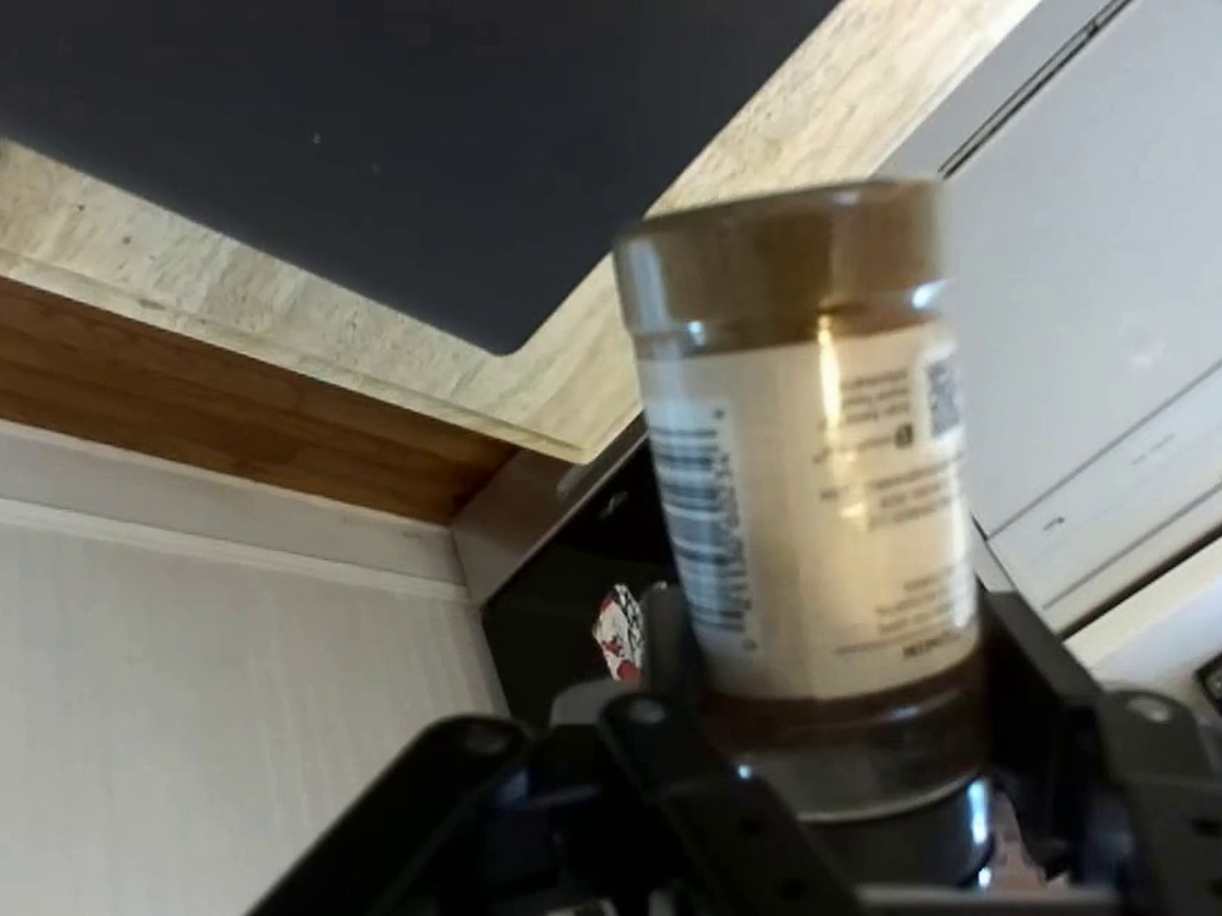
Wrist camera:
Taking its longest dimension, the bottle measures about 7.9 cm.
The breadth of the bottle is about 3.9 cm.
